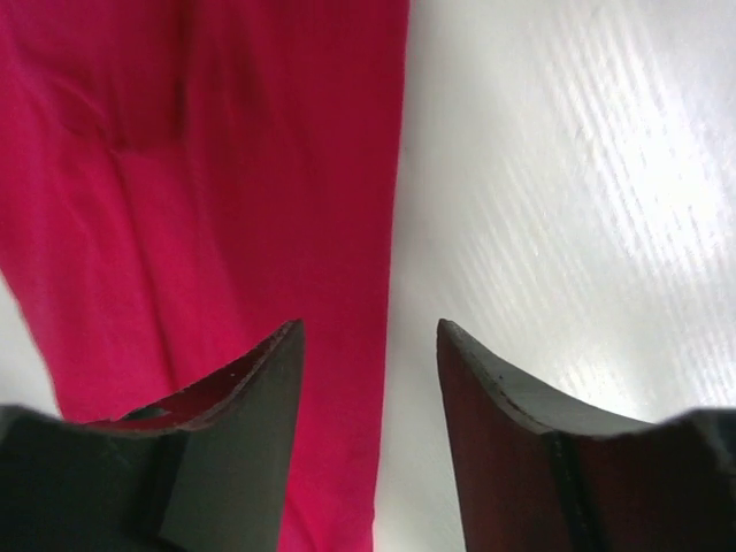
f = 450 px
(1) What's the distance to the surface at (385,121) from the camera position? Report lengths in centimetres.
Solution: 16.4
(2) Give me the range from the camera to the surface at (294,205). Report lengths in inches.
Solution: 7.4
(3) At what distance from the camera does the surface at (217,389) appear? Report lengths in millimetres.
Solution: 88
